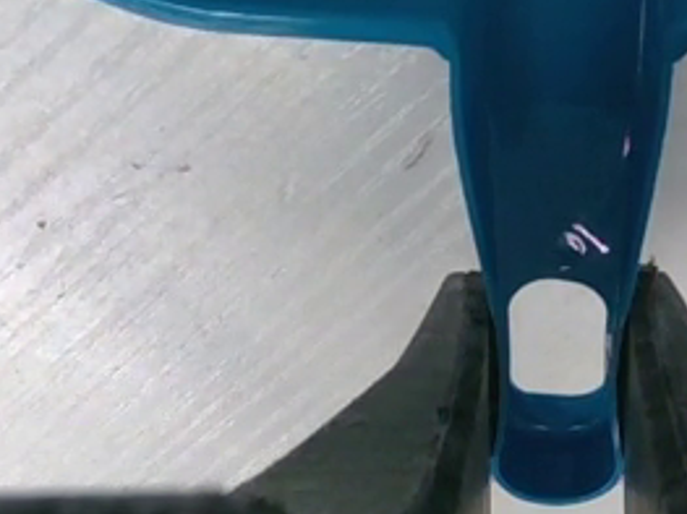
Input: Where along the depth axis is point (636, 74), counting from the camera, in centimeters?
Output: roughly 9.8cm
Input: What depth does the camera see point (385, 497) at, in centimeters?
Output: roughly 8.2cm
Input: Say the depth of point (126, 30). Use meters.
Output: roughly 0.158m
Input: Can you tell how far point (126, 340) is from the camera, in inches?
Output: roughly 7.5in
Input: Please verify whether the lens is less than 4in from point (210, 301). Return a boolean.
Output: false
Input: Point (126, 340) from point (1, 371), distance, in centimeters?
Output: roughly 2.2cm
